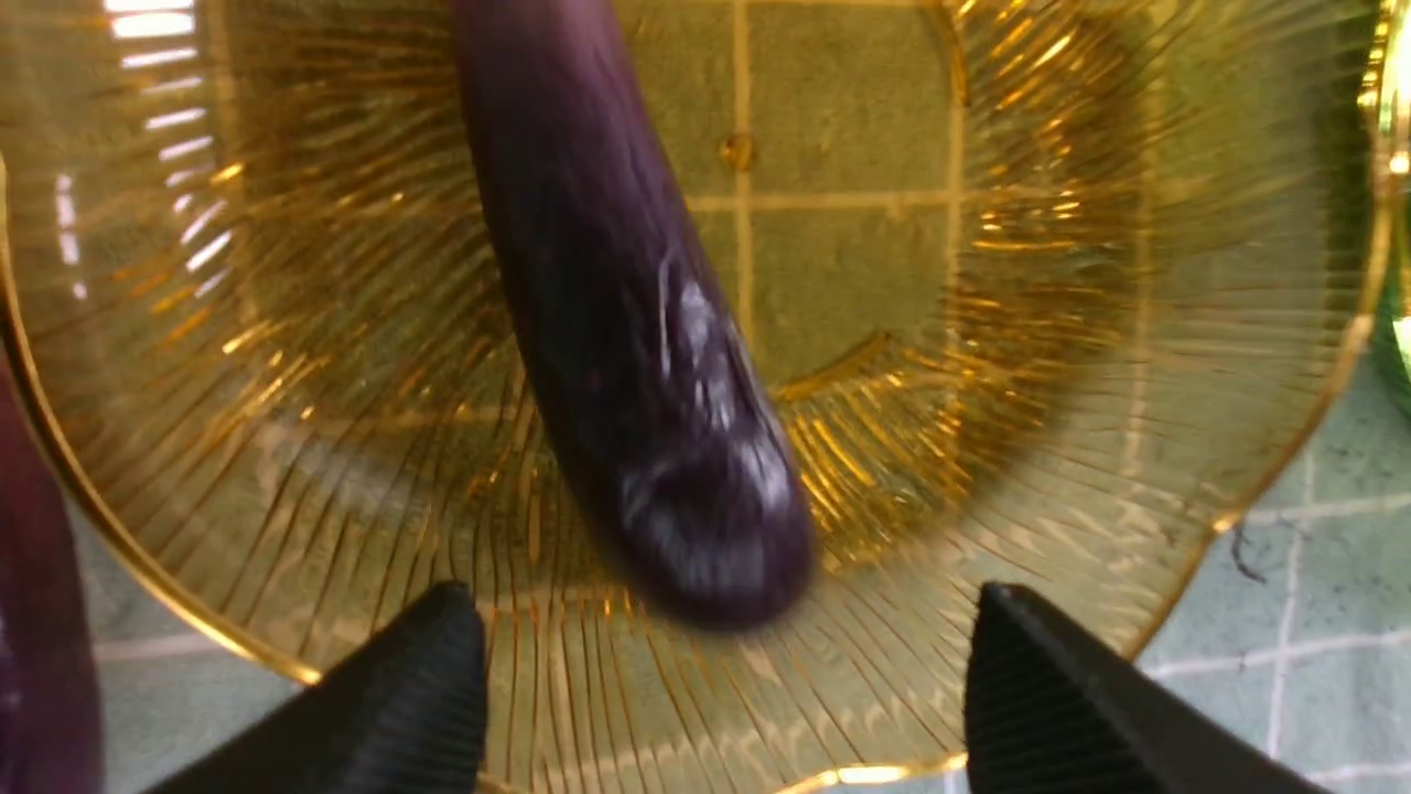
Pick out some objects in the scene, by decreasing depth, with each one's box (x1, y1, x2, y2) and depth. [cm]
amber glass bowl: [0, 0, 1405, 794], 22.0 cm
purple eggplant: [0, 350, 103, 794], 18.4 cm
purple eggplant: [452, 0, 817, 631], 16.1 cm

